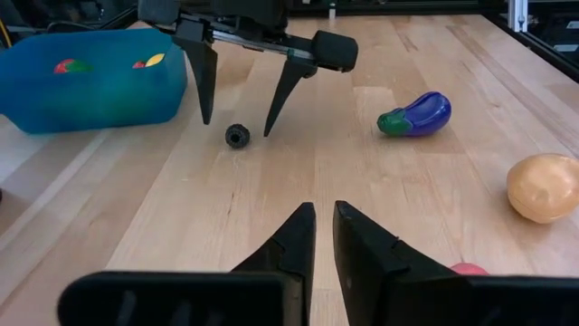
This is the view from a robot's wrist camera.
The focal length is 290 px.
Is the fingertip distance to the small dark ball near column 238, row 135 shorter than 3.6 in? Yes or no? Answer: no
